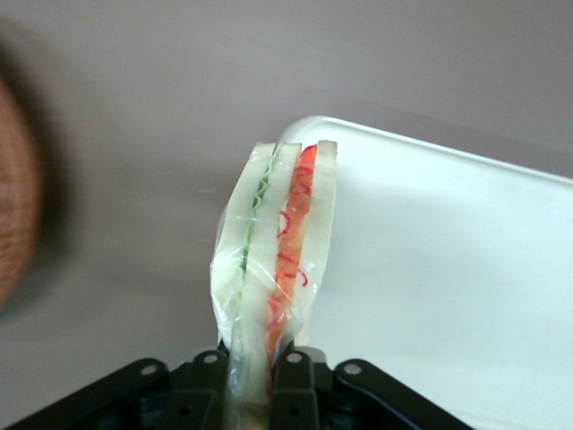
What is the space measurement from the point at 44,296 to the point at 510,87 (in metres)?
0.447

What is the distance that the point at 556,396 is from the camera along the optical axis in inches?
13.46

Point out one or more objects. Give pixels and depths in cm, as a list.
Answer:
- basket [17,196]: 24.5 cm
- tray [466,270]: 30.9 cm
- sandwich [277,261]: 13.7 cm

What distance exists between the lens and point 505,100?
0.274 m

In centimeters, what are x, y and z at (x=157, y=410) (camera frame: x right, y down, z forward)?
(-4.0, 5.8, 10.5)

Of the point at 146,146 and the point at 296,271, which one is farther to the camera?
the point at 146,146

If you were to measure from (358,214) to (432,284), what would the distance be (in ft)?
0.314

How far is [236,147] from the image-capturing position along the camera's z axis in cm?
28.9

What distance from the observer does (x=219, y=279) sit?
137 millimetres

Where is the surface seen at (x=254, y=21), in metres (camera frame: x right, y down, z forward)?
(-0.026, -0.151, 0.264)

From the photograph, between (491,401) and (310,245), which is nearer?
(310,245)

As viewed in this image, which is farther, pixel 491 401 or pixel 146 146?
pixel 491 401

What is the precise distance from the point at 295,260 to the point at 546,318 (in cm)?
30.7

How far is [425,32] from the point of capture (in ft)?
0.863

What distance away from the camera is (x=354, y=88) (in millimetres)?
274

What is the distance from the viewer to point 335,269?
1.027 feet

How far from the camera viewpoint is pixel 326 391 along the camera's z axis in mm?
107

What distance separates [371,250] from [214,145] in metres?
0.162
